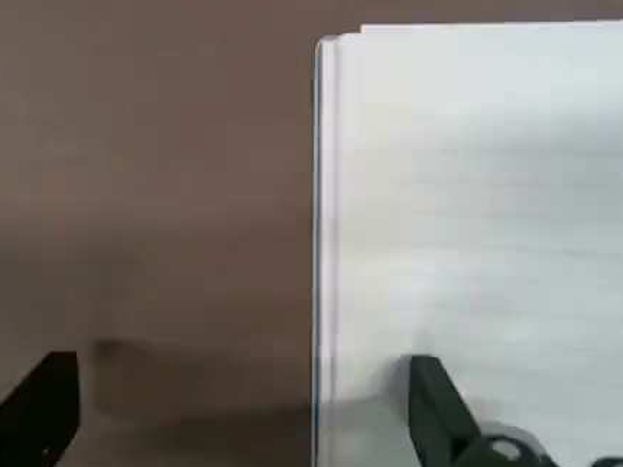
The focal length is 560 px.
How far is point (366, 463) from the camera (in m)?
0.15
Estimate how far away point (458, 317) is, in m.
0.14
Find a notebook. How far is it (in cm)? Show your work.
Location: (525, 182)
Opposite edges: (525, 25), (525, 428)
Span in the image = 428 - 25 = 403 px
Physical span: about 10.1 cm
Distance = focal length * physical span / span in the image = 560 * 10.1 / 403 = 14.0 cm
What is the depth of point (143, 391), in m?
0.16
